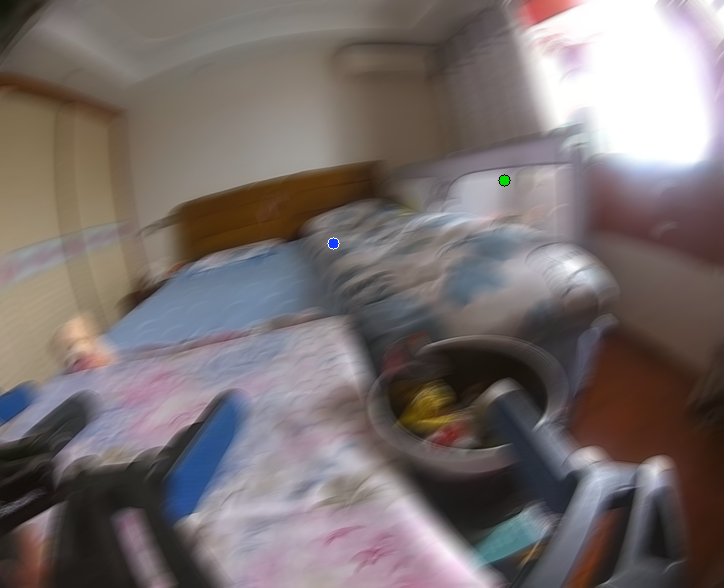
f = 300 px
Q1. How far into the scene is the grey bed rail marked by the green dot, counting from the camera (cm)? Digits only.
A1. 95.7

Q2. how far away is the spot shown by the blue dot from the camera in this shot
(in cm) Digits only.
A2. 142.1

